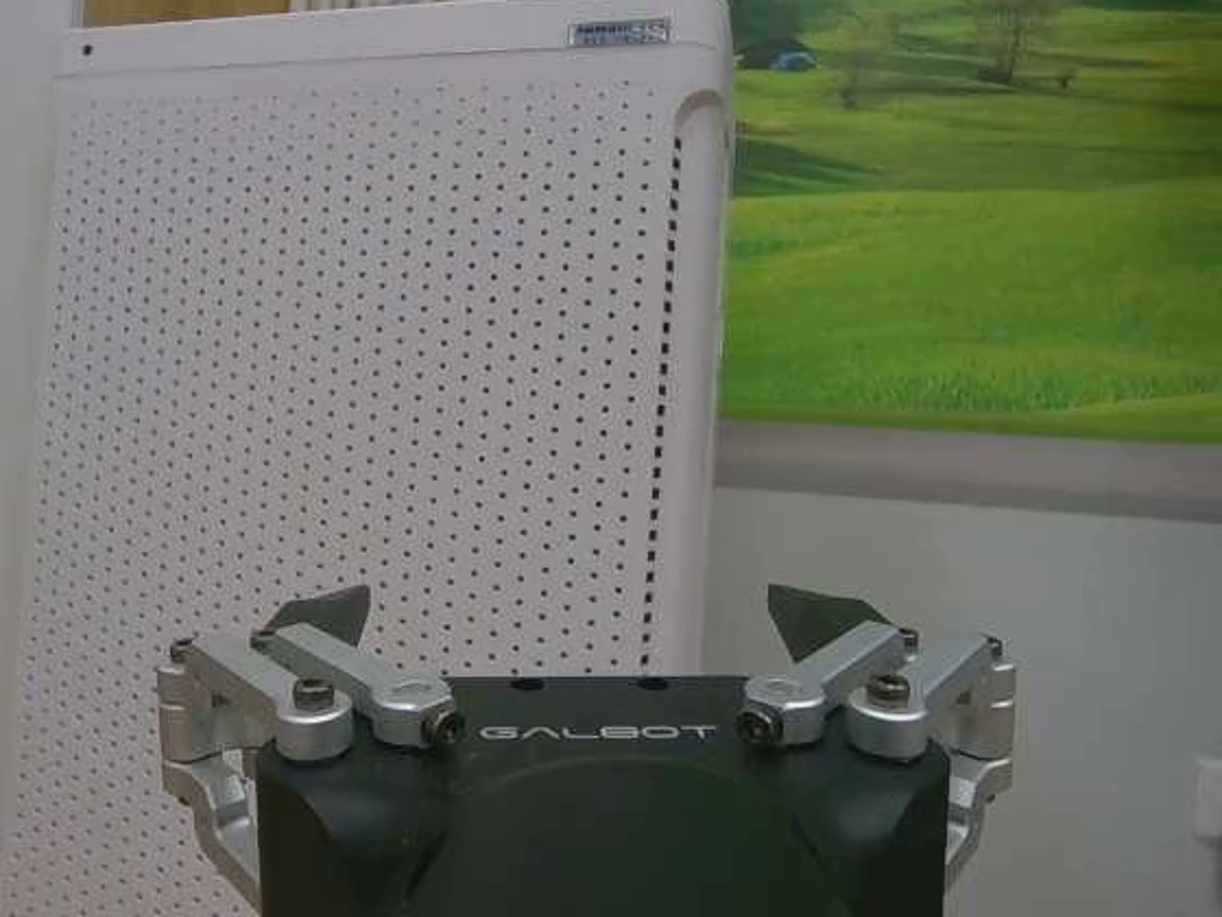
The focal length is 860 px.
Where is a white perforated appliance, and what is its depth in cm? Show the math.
Position in the image: (385, 282)
Edge pixels: (40, 431), (711, 476)
Size in the image = sqrt((711 - 40)**2 + (476 - 431)**2) = 673 px
Real size ~ 53.9 cm
Distance = focal length * real size / size in the image = 860 * 53.9 / 673 = 68.9 cm
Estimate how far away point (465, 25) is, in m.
0.622
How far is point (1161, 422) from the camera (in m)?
0.950
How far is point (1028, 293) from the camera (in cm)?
99.2
